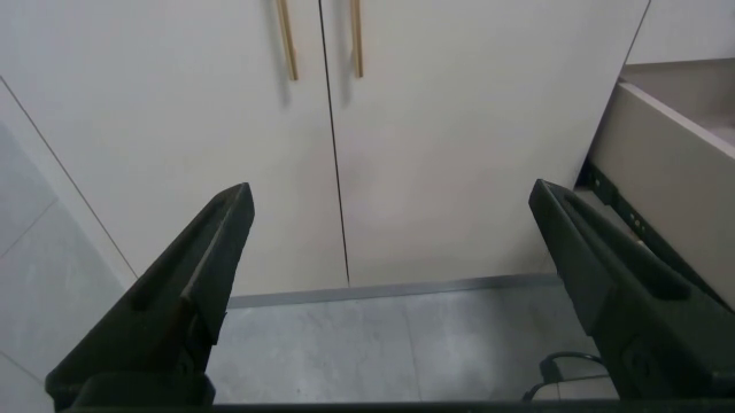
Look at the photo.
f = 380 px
| the spot at 108,181 depth value | 55.8 cm |
| the spot at 403,92 camera distance | 51.4 cm |
| cabinet doors pixel | 333,138 |
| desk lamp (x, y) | Not found |
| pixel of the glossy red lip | Not in frame |
